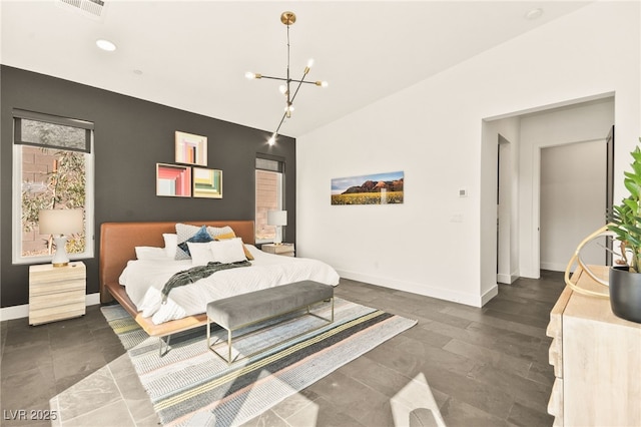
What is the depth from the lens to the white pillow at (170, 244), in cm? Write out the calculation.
Edges: (172, 233), (173, 259)
Actual size across the view ≈ 37.8 cm
Size in the image = √((173 − 172)² + (259 − 233)²) = 26 px
Focal length ≈ 290 px
Depth = focal length × actual size / size in the image = 290 × 37.8 / 26 = 421.6 cm
